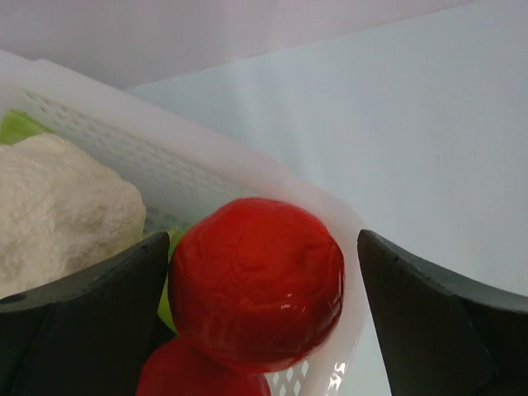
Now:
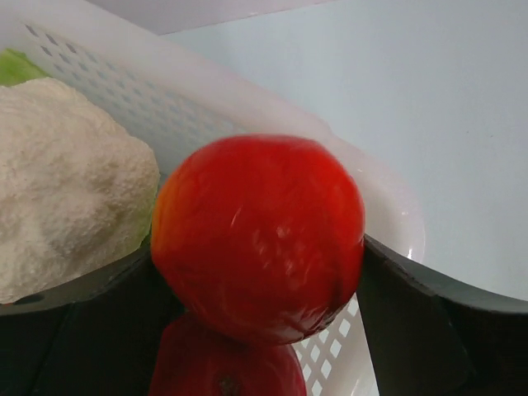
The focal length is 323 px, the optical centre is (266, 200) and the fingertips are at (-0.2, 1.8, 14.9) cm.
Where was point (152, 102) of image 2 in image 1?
[135, 149]
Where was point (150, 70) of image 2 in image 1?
[131, 125]
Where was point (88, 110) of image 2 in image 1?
[80, 161]
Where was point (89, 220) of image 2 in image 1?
[81, 258]
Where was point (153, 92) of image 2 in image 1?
[135, 142]
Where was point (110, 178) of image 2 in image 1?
[99, 219]
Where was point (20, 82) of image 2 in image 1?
[21, 139]
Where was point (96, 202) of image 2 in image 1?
[87, 241]
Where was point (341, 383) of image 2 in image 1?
out of view
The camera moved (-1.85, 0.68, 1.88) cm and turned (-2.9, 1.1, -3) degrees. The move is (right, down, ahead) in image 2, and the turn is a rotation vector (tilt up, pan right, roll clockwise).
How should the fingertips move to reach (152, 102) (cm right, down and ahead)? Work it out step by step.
Same point in image 1: (135, 149)
Lens distortion: small
With the camera's turn undone = (135, 149) rotated by (2.9, -1.1, 3) degrees = (130, 125)
Disparity in y = 125 - 102 = 23 px
Pixels from centre = 125 - 200 = -75 px
Depth = (focal length × move down - pixels from centre × move ahead) / disparity = (323 × 0.68 - (-75) × 1.88) / 23 = (219.64 - (-141)) / 23 = 360.64 / 23 = 15.7 cm
Right of the camera = (x - centre x) × depth / focal length = (152 - 266) × 15.7 / 323 = -5.5 cm
Down from the camera = (y - centre y) × depth / focal length = (102 - 200) × 15.7 / 323 = -4.8 cm
Offset = (right, down, depth) - fingertips = (-5.5, -4.8, 15.7) - (-0.2, 1.8, 14.9) = (-5.3, -6.6, 0.8) cm
Would the fingertips close on that exact spot? no
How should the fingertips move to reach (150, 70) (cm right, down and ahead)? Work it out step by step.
Same point in image 1: (131, 125)
Lens distortion: small
With the camera's turn undone = (131, 125) rotated by (2.9, -1.1, 3) degrees = (126, 100)
Disparity in y = 100 - 70 = 30 px
Pixels from centre = 100 - 200 = -100 px
Depth = (focal length × move down - pixels from centre × move ahead) / disparity = (323 × 0.68 - (-100) × 1.88) / 30 = (219.64 - (-188)) / 30 = 407.64 / 30 = 13.6 cm
Right of the camera = (x - centre x) × depth / focal length = (150 - 266) × 13.6 / 323 = -4.9 cm
Down from the camera = (y - centre y) × depth / focal length = (70 - 200) × 13.6 / 323 = -5.5 cm
Offset = (right, down, depth) - fingertips = (-4.9, -5.5, 13.6) - (-0.2, 1.8, 14.9) = (-4.7, -7.3, -1.3) cm
Would the fingertips close on that exact spot? no
